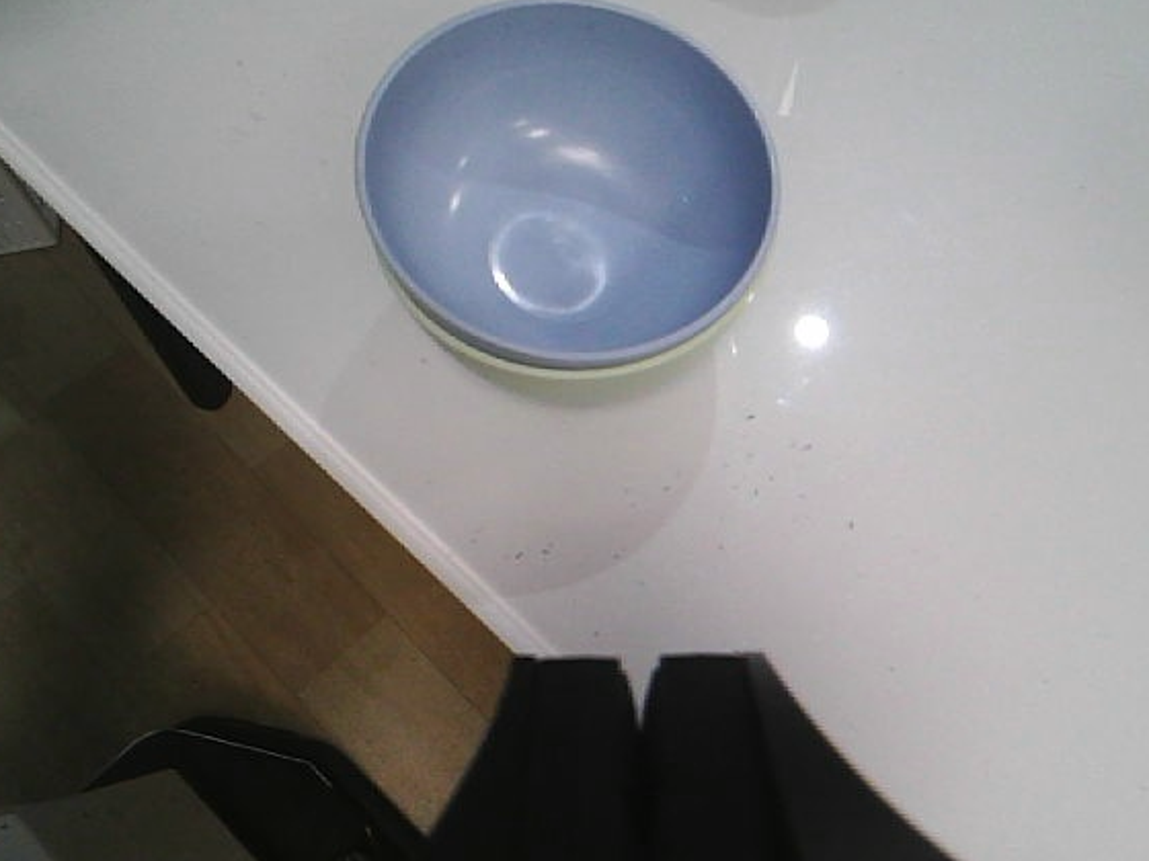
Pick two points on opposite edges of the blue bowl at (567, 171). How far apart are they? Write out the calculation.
Real size: about 13.3 cm
Opposite edges: (358, 185), (774, 185)
Size in the image = 774 - 358 = 416 px
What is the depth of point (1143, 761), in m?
0.323
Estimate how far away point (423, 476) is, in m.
0.357
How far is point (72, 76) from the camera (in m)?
0.426
